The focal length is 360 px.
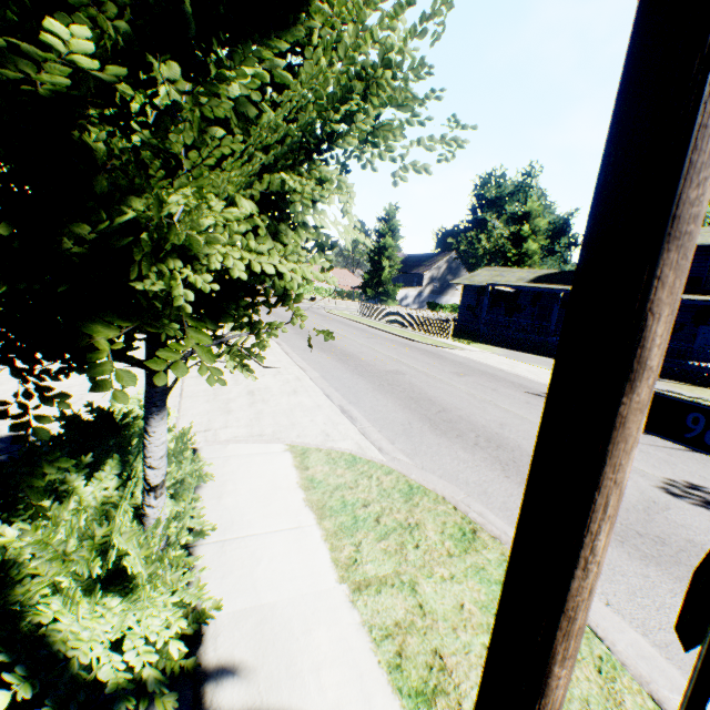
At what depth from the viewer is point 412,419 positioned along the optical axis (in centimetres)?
777

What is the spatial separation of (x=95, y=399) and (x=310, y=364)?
618 centimetres

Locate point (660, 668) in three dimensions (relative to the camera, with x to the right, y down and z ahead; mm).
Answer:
(2425, 2486, 2816)

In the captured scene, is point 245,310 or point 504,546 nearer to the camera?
point 245,310

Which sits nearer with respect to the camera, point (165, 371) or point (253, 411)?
point (165, 371)

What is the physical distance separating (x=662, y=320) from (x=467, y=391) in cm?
1071

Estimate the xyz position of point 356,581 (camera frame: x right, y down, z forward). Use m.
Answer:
(0.01, 2.03, 3.18)

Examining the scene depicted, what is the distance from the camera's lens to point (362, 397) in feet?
29.2

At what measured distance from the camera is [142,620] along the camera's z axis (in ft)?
7.21

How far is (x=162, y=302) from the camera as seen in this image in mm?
1705

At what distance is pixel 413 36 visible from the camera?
1.69 meters

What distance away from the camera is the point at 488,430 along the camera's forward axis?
7691 mm

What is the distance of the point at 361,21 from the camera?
149cm

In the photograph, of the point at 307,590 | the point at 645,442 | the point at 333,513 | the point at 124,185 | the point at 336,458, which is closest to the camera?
the point at 124,185

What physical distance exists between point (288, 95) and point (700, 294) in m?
28.7

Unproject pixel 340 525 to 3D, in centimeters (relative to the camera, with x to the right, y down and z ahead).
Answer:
(-16, 187, 390)

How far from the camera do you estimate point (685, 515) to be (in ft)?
17.2

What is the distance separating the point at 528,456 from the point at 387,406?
315cm

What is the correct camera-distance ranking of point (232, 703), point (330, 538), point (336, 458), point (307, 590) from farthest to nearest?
point (336, 458) > point (330, 538) > point (307, 590) > point (232, 703)

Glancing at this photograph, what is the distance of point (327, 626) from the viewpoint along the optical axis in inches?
107

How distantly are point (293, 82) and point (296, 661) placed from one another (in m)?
3.42

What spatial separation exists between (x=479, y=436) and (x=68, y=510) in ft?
22.0

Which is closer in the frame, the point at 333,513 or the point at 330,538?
the point at 330,538
